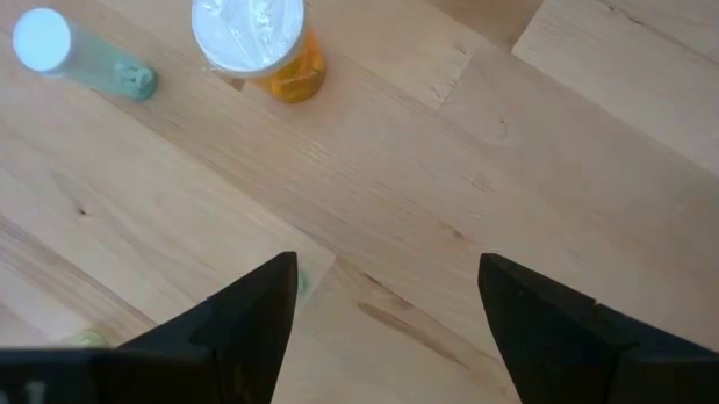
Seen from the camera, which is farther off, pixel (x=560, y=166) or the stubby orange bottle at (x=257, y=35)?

pixel (x=560, y=166)

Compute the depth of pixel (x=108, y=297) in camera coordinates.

around 22.3 cm

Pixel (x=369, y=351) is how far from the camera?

around 21.0 cm

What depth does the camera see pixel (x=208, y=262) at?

around 21.7 cm

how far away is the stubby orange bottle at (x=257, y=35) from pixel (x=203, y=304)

around 10.9 cm

